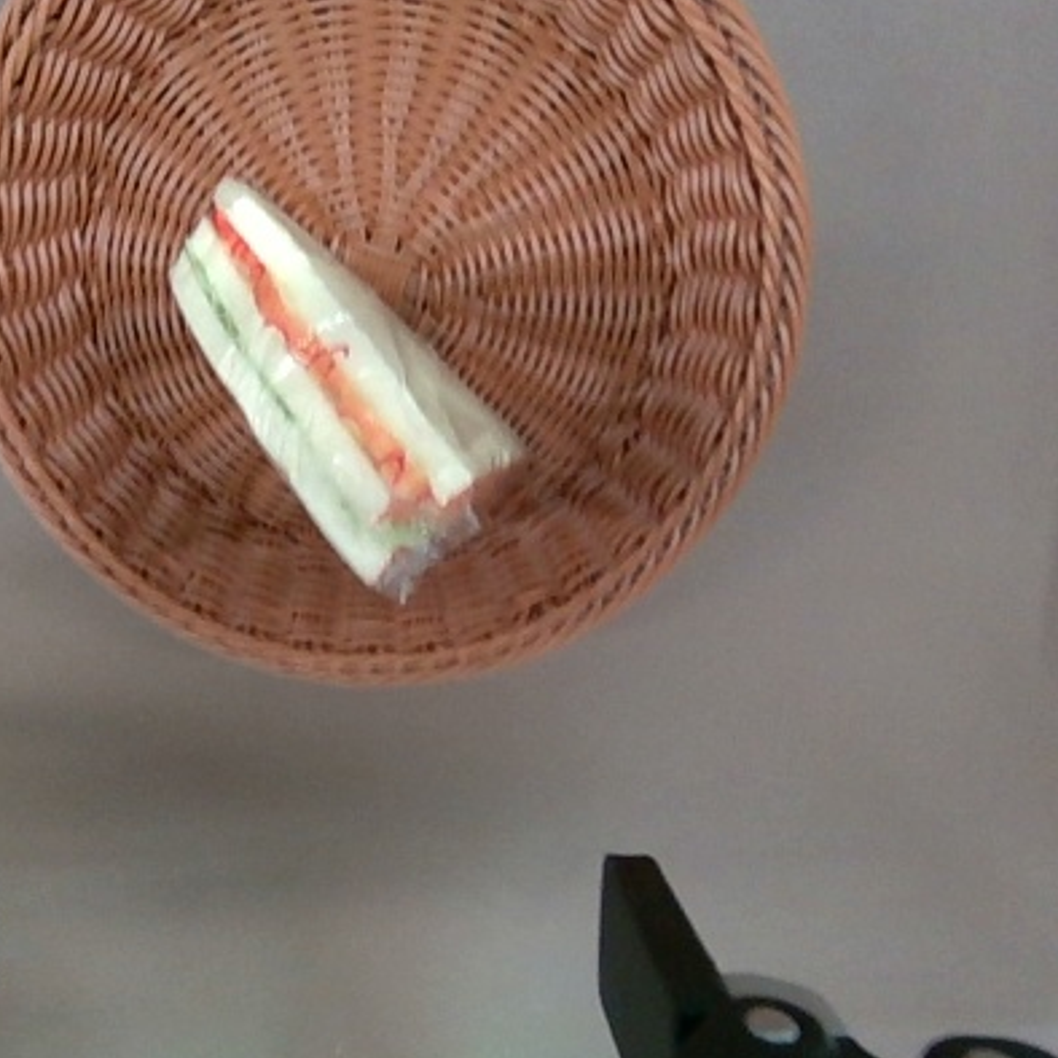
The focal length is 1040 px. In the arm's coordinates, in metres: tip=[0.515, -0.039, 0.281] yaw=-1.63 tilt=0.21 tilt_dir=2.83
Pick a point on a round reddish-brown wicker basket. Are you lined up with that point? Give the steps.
Round reddish-brown wicker basket: at (495, 79)
Where the gripper would land: (364, 521)
Error right in the image ≈ 0.041 m
Error up in the image ≈ 0.124 m
Image right, in the arm's axes = (cos(yaw), sin(yaw)) = (cos(-1.63), sin(-1.63)) = (-0.059, -0.998)
Image up, in the arm's axes = (-sin(yaw), cos(yaw)) = (0.998, -0.059)
Move = error right · image right + error up · image up = 0.041 · (-0.059, -0.998) + 0.124 · (0.998, -0.059) = (0.121, -0.048) m
Target = tip + move = (0.515, -0.039) + (0.121, -0.048) = (0.636, -0.087) m
Length of the move = √(0.121² + (-0.048)²) = 0.130 m
Lined up (within 0.02 m)? 0.130 ≥ 0.02, so no
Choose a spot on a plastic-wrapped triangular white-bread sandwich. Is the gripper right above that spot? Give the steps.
Plastic-wrapped triangular white-bread sandwich: at (377, 433)
Where the gripper would land: (364, 521)
Error right in the image ≈ 0.004 m
Error up in the image ≈ 0.023 m
Image right, in the arm's axes = (cos(yaw), sin(yaw)) = (cos(-1.63), sin(-1.63)) = (-0.059, -0.998)
Image up, in the arm's axes = (-sin(yaw), cos(yaw)) = (0.998, -0.059)
Move = error right · image right + error up · image up = 0.004 · (-0.059, -0.998) + 0.023 · (0.998, -0.059) = (0.023, -0.005) m
Target = tip + move = (0.515, -0.039) + (0.023, -0.005) = (0.538, -0.044) m
Length of the move = √(0.023² + (-0.005)²) = 0.024 m
Lined up (within 0.02 m)? 0.024 ≥ 0.02, so no
